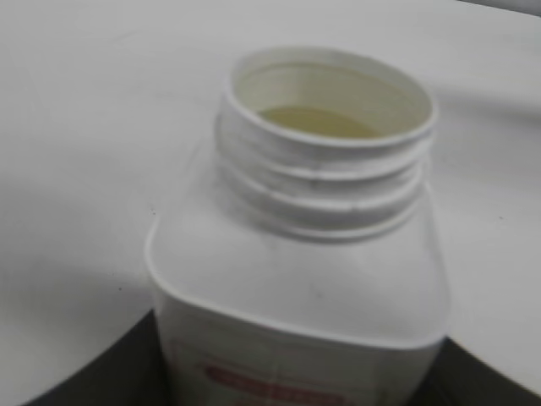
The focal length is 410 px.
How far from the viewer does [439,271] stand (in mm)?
156

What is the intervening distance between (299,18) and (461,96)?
13.8 centimetres

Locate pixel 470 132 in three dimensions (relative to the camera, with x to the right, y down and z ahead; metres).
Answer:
(0.111, -0.031, 0.232)

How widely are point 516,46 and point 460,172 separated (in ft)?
0.62

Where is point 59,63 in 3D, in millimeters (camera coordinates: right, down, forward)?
(-122, -72, 242)

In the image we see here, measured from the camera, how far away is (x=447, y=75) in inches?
11.00

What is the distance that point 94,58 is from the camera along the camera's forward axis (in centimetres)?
25.0

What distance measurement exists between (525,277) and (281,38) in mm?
214

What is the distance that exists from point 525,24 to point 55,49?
375 millimetres

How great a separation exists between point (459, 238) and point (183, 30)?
0.22 m

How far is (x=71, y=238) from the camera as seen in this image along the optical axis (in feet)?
0.51

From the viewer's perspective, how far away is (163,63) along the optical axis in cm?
25.4

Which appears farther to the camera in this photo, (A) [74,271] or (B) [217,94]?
(B) [217,94]

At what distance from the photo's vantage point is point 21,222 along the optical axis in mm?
159

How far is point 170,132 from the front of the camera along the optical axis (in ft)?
0.68

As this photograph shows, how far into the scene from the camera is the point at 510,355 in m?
0.14

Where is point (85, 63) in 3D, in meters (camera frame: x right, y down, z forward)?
(-0.108, -0.074, 0.246)

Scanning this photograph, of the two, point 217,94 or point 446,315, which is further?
point 217,94

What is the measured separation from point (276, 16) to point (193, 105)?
13.8 centimetres

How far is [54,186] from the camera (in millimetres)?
174

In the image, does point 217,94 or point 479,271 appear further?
point 217,94
